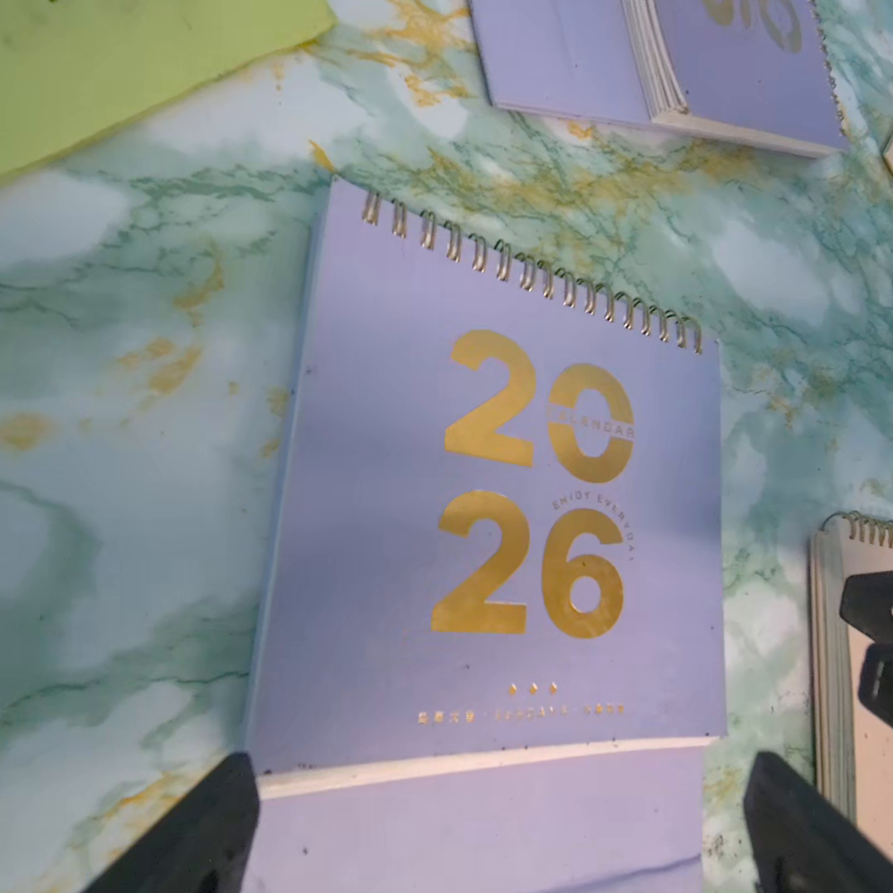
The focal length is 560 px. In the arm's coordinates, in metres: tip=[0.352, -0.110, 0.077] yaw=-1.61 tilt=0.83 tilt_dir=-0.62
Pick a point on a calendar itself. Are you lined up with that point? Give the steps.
Calendar itself: at (494, 606)
Spot straight below the gripper: (380, 718)
Error right in the image ≈ 0.033 m
Error up in the image ≈ 0.025 m
Image right, in the arm's axes = (cos(yaw), sin(yaw)) = (cos(-1.61), sin(-1.61)) = (-0.039, -0.999)
Image up, in the arm's axes = (-sin(yaw), cos(yaw)) = (0.999, -0.039)
Move = error right × image right + error up × image up = 0.033 × (-0.039, -0.999) + 0.025 × (0.999, -0.039) = (0.024, -0.034) m
Goal = tip + move = (0.352, -0.110) + (0.024, -0.034) = (0.376, -0.144) m
Distance to move = √(0.024² + (-0.034)²) = 0.042 m
Lined up (within 0.02 m)? 0.042 ≥ 0.02, so no
